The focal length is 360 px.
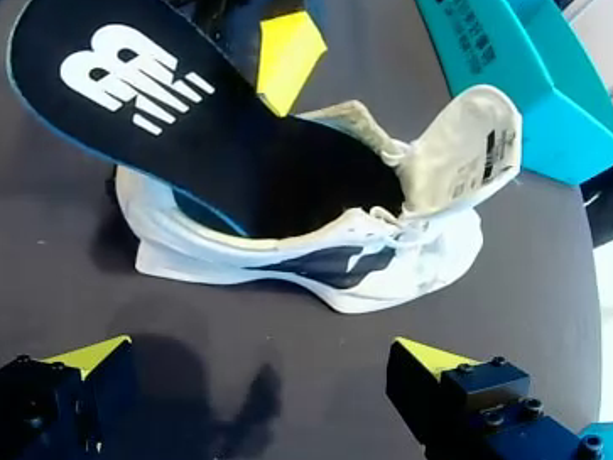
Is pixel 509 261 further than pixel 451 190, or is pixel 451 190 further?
pixel 509 261

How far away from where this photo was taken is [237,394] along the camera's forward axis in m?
0.23

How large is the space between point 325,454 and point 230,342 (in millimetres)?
118

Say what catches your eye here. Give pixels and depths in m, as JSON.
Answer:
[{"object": "shoe", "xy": [325, 247], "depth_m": 0.192}]

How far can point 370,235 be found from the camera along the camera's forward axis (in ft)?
0.63

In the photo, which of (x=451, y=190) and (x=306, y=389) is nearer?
(x=451, y=190)

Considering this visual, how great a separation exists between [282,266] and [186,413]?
12.6cm

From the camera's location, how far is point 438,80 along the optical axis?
1.377 feet

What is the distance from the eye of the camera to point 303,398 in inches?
9.69

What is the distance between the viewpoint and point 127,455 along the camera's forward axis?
0.19 m

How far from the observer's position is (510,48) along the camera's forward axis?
1.032 feet

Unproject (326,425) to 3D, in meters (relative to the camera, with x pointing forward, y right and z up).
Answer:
(0.246, 0.019, -0.151)

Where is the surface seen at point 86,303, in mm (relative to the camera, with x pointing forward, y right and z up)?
(209, -150, -53)

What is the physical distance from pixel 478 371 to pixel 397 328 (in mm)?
223

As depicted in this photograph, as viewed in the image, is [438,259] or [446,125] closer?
[446,125]

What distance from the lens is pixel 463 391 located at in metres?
0.07

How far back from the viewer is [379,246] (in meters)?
0.21

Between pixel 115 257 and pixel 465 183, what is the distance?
231 millimetres
